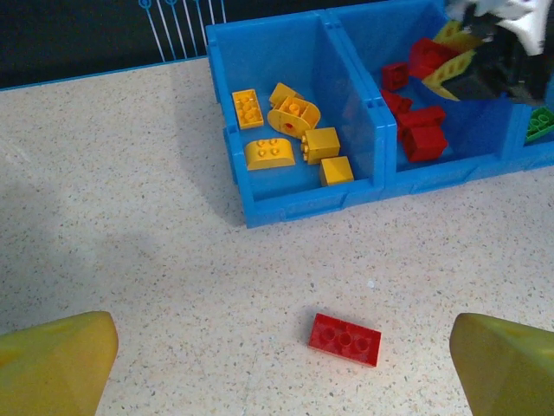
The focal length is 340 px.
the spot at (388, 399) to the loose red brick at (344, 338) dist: 0.067 m
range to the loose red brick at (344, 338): 0.319 m
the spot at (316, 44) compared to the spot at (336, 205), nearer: the spot at (336, 205)
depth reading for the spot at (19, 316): 0.349 m
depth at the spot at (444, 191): 0.422 m
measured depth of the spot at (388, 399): 0.311 m
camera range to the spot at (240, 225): 0.400 m
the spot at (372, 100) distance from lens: 0.344 m
